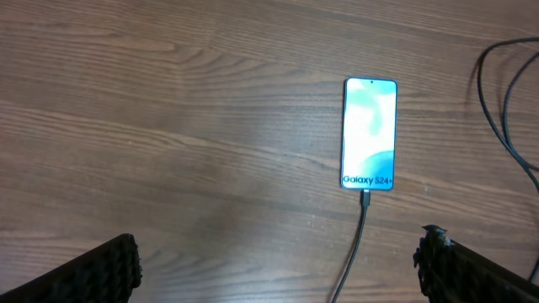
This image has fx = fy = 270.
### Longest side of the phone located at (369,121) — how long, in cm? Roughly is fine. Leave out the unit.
15

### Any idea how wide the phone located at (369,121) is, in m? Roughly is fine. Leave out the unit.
0.07

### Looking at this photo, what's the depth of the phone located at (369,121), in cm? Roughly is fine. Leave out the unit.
38

